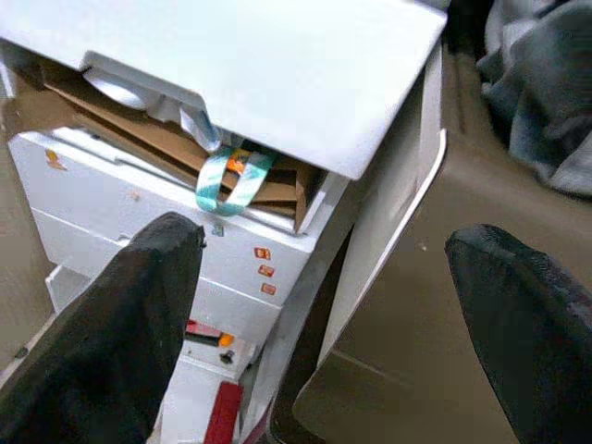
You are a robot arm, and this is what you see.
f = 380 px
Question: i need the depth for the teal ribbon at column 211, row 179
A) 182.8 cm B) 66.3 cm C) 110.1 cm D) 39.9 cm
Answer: D

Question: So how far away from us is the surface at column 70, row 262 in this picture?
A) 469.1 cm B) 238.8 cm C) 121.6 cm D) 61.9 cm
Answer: D

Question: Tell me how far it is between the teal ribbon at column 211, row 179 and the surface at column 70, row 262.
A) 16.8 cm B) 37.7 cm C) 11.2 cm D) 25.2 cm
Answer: B

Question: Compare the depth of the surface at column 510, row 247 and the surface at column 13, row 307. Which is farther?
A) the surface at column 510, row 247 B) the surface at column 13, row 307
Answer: B

